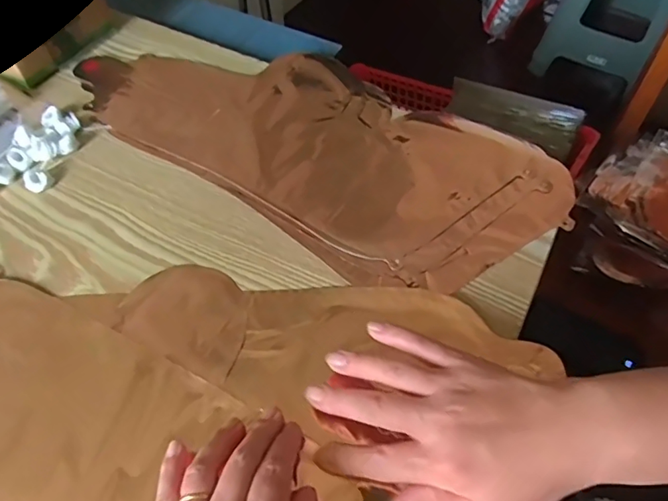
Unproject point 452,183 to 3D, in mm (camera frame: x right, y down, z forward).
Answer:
(103, -58, 444)

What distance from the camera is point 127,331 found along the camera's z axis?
1.205 feet

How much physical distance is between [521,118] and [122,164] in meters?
0.617

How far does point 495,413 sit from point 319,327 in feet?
0.455

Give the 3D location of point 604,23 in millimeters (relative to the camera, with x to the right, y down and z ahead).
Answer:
(1006, -845, 1897)

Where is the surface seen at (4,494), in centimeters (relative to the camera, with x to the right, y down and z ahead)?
(-19.8, 14.7, 30.6)

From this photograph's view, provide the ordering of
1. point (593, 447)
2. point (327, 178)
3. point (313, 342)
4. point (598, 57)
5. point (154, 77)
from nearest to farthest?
point (593, 447)
point (313, 342)
point (327, 178)
point (154, 77)
point (598, 57)

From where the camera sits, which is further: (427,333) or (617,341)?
(617,341)

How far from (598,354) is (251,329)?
0.542 meters

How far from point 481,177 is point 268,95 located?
0.222m

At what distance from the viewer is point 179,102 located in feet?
1.665

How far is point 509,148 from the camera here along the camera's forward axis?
47.1 cm

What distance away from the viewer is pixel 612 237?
71.5 cm

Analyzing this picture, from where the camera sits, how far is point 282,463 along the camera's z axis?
28.8cm

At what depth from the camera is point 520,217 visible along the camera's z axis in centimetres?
42.5

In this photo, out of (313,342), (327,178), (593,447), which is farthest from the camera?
(327,178)

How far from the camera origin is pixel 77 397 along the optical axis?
343mm

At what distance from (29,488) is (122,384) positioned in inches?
3.03

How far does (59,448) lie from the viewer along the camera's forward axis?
1.060ft

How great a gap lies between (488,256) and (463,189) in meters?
0.069

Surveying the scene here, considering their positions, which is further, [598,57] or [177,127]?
[598,57]

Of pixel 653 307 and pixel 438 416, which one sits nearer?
pixel 438 416

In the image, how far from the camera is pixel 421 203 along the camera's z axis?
0.430 m
